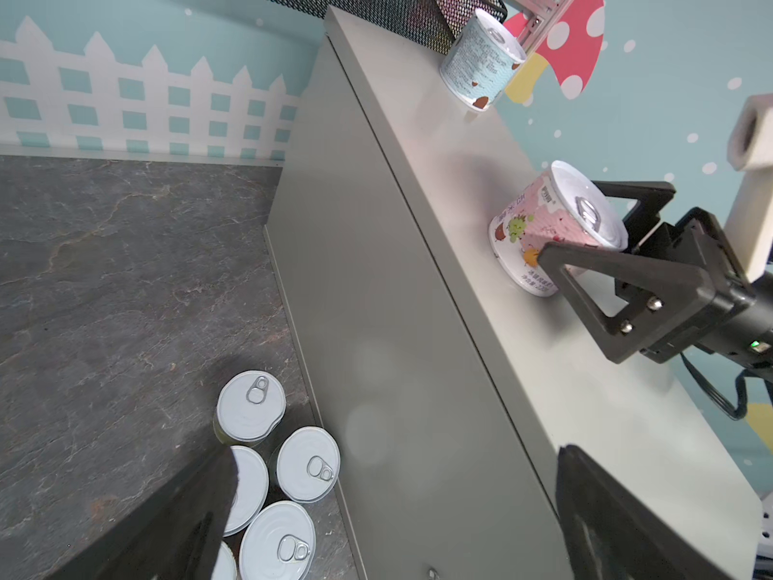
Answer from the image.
Measured only along the gripper's pointing direction, how far away from the fingertips is the pink can at (x=554, y=226)? Roughly is fine.
Answer:
141 millimeters ahead.
how far left-right is the pink can at (x=554, y=226) relative to the hand
Roughly is fine.
Answer:
108 millimeters to the right or so.
